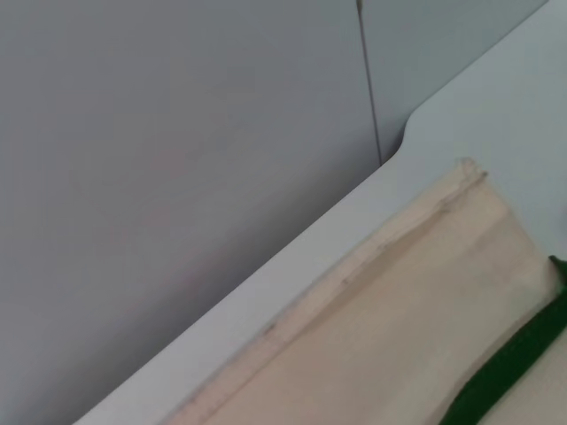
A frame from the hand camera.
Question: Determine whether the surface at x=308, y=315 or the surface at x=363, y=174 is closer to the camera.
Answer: Should be the surface at x=308, y=315.

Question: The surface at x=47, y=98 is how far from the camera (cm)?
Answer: Maybe 27.5 centimetres.

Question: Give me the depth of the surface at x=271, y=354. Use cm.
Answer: Depth: 27.3 centimetres.

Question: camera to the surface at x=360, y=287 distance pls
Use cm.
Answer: Depth: 28.8 centimetres.

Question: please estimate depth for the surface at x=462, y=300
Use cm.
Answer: 30.2 centimetres, roughly.

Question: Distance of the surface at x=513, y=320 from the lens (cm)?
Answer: 30.4 centimetres from the camera.

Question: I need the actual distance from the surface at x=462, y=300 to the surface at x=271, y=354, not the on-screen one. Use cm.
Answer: Around 11.2 centimetres, point to point.

